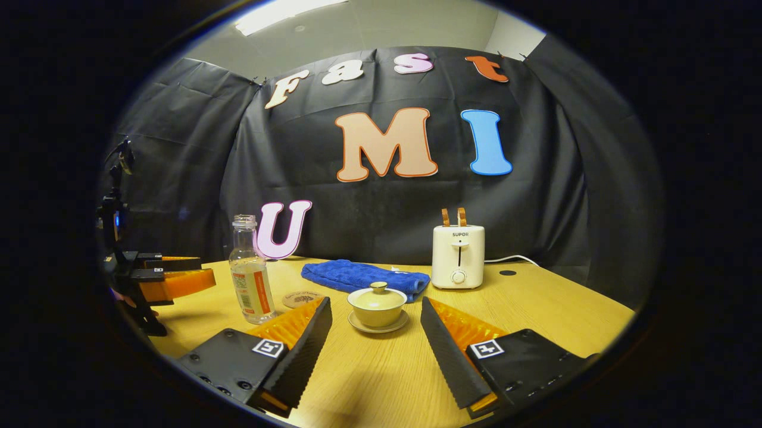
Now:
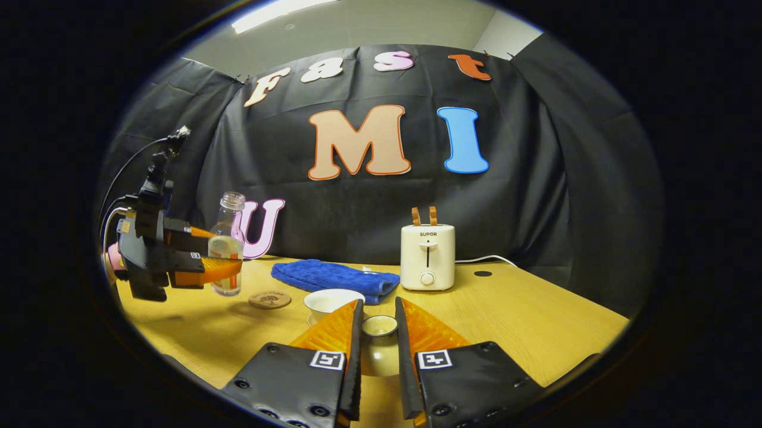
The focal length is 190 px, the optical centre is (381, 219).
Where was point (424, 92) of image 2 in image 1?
[447, 95]
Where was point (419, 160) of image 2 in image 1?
[446, 162]
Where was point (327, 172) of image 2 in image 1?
[355, 173]
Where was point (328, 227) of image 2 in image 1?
[357, 228]
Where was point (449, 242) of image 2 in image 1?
[479, 242]
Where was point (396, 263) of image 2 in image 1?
[425, 263]
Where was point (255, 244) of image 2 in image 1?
[281, 245]
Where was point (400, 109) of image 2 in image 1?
[425, 112]
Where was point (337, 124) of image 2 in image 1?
[363, 126]
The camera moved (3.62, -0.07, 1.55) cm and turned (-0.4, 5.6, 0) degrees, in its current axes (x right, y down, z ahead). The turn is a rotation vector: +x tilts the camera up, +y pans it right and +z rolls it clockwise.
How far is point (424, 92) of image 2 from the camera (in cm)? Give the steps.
In image 1: (447, 95)
Lens distortion: too large to triangulate
Depth ~ 62.6 cm
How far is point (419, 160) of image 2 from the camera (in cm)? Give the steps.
In image 1: (446, 162)
Lens distortion: too large to triangulate
Depth ~ 64.1 cm
